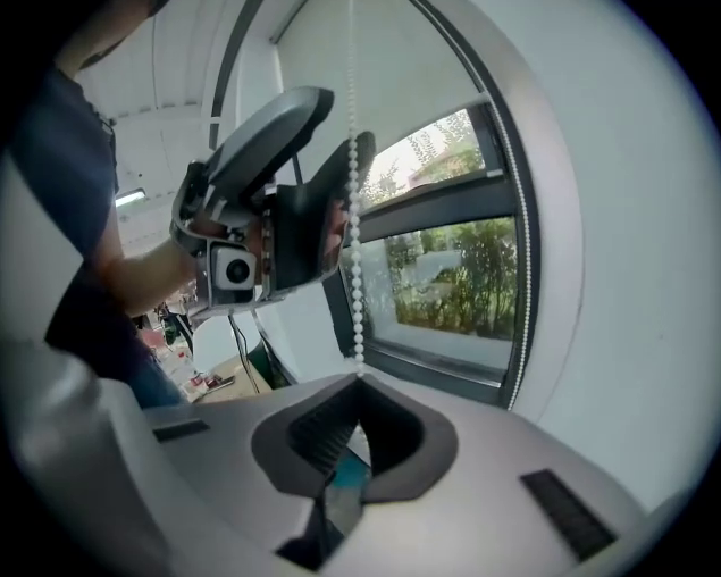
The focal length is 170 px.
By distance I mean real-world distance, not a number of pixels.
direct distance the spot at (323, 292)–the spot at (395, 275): 14.3 inches
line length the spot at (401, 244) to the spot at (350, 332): 20.8 inches
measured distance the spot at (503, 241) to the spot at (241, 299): 24.9 inches
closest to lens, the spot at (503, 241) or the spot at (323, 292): the spot at (503, 241)
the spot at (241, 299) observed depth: 4.3 inches
